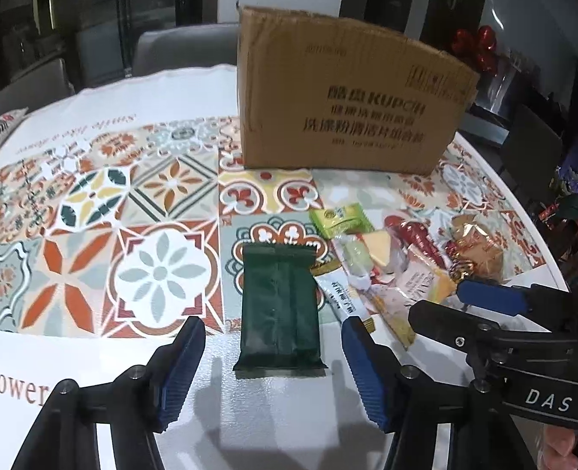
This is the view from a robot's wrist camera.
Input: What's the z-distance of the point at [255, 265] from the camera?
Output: The z-distance from the camera to the point at [255, 265] is 6.8 inches.
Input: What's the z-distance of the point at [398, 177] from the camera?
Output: The z-distance from the camera to the point at [398, 177] is 11.1 inches.
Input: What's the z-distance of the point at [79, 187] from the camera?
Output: The z-distance from the camera to the point at [79, 187] is 8.5 inches.
